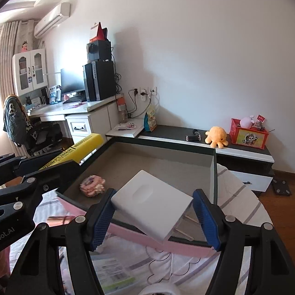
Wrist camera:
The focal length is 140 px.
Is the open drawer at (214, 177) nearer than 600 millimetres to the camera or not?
Yes
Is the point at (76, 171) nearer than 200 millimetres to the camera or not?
Yes
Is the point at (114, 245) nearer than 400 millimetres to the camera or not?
Yes
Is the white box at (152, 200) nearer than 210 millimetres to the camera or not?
Yes
